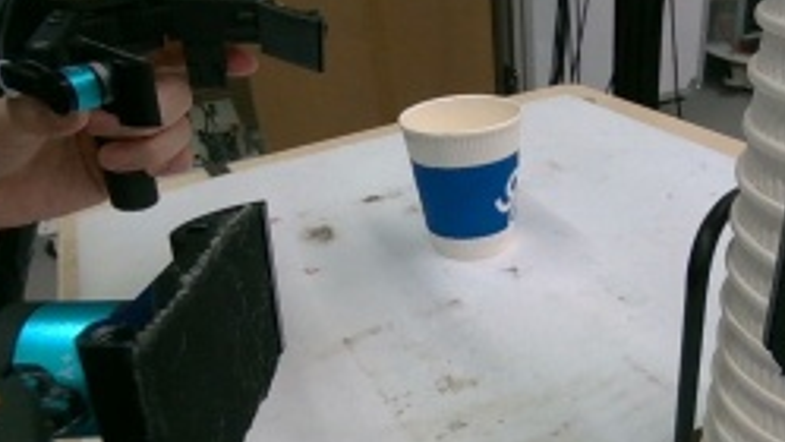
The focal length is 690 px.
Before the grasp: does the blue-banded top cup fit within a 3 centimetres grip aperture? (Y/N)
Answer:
N.
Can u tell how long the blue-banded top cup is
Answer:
11.4 centimetres.
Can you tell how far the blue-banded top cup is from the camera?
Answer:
41.0 centimetres.
